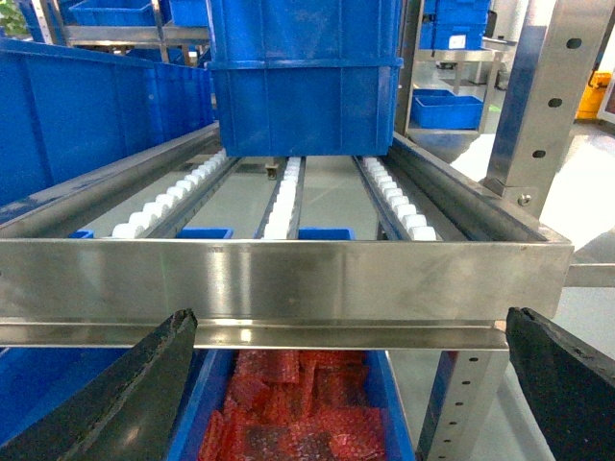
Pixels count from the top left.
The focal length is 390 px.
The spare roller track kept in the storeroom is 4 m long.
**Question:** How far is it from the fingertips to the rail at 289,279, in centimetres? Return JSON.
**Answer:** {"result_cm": 19.2}

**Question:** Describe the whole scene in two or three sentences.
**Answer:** A metal rack with tracks of small white rollers runs away from the camera, with a large blue container on it and more blue containers around it. Below the front beam, a blue container holds red, textured material. Two black gripper fingers reach in from the lower left and right, and metal posts with holes stand on the right.

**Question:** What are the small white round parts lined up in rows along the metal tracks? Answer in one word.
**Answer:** Rollers

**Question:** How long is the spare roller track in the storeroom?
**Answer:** 4 m

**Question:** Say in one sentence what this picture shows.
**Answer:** A gripper's black fingers are in front of a metal roller rack that has blue containers on and around it.

